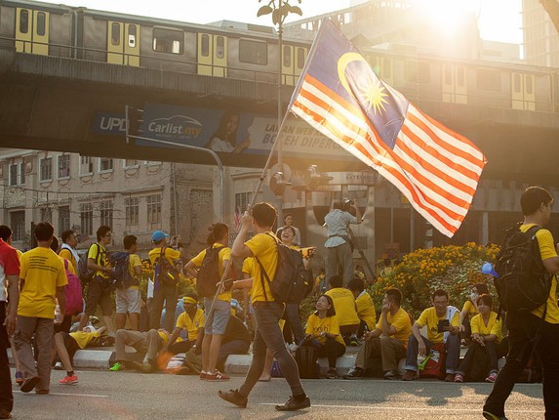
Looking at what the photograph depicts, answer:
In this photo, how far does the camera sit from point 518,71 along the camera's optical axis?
184 ft

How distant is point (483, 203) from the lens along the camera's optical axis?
189 feet

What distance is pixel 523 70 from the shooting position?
56.2 metres

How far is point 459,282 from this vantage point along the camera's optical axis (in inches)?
736

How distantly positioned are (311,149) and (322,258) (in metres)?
9.68

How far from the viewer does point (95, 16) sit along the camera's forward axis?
3967cm

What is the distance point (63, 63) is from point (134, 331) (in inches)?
829

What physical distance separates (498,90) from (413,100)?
1475cm

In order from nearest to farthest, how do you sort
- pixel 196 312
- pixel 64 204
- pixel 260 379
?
pixel 260 379
pixel 196 312
pixel 64 204

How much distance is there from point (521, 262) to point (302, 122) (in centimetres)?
3816

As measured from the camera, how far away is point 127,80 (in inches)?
1433

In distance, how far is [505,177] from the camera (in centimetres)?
4993

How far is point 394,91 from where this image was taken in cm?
1077

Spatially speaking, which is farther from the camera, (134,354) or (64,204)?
(64,204)

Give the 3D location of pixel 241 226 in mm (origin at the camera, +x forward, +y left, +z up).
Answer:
(8995, 317, -134)

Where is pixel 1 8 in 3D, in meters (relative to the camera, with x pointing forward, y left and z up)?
(37.16, 9.54, 6.91)

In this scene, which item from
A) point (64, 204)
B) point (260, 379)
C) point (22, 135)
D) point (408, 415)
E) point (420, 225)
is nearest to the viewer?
point (408, 415)

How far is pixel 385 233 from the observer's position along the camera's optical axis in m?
50.9

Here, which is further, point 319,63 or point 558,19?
point 558,19

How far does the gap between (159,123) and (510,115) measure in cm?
1563

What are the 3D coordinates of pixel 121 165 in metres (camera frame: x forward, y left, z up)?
(70.32, 10.27, 2.89)

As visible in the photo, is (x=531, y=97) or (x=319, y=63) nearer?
(x=319, y=63)

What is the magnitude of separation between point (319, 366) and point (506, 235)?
612 cm
